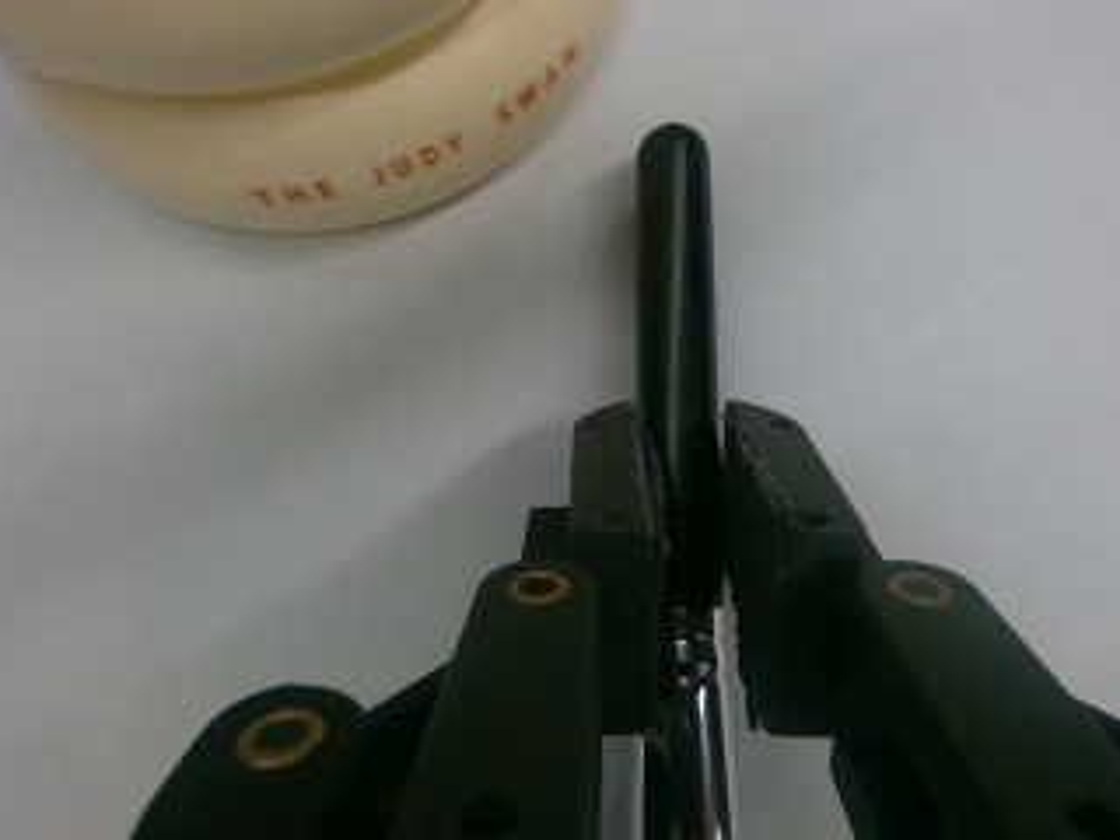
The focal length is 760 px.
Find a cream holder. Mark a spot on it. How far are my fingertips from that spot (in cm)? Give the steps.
Where the fingertips would meet: pixel (681, 470), depth ~ 11.4 cm
Cream holder: pixel (330, 152), depth ~ 10.5 cm
Forward = object depth - fingertip depth = 10.5 - 11.4 = -0.9 cm
Right of the fingertips ~ -4.9 cm
Down from the fingertips ~ -4.5 cm
Distance = sqrt(forward**2 + right**2 + down**2) = sqrt((-0.9)**2 + (-4.9)**2 + (-4.5)**2) = 6.7 cm
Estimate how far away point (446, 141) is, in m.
0.110
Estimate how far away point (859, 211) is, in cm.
12.9
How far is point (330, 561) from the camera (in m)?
0.115
